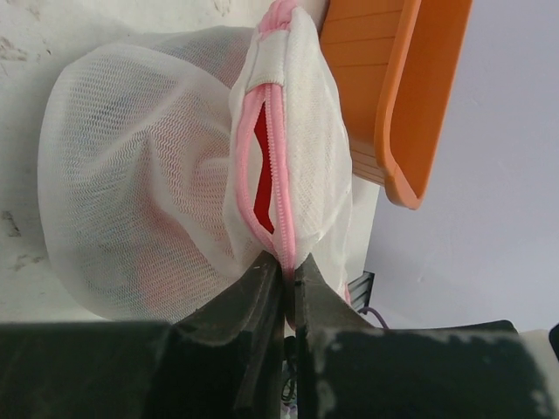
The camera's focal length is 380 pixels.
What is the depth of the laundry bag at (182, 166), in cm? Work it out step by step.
True size ≈ 13.8 cm
Edges: (38, 188), (347, 143)
Apparent size = √((347 - 38)² + (188 - 143)²) = 312 px
Depth = focal length × true size / apparent size = 380 × 13.8 / 312 = 16.8 cm
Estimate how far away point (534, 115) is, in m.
0.658
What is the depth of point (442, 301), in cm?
74.5
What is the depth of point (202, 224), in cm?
16.4
